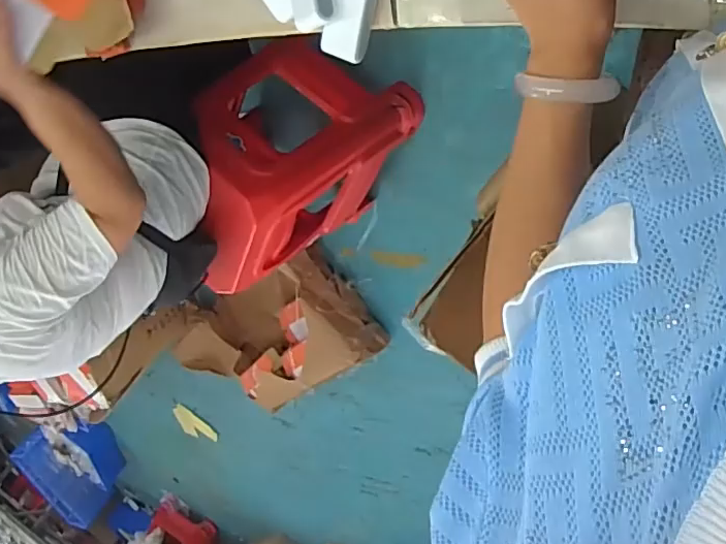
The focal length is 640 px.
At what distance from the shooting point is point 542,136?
15.51 inches

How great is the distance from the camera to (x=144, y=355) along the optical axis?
2025 mm

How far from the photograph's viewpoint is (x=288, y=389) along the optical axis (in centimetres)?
191.9

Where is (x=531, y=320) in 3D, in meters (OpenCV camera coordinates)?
(0.074, 0.022, 0.274)

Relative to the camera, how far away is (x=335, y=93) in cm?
132.1

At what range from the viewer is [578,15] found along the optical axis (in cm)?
36.6

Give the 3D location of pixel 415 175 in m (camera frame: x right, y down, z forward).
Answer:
(0.126, -0.233, 1.539)

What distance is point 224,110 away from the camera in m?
1.173

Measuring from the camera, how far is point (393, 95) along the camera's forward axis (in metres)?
1.381

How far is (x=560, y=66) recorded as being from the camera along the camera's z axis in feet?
1.270

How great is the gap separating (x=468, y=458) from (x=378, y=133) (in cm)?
113.8

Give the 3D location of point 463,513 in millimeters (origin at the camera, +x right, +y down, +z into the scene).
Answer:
(38, 106, 265)

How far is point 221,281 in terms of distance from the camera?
47.84 inches
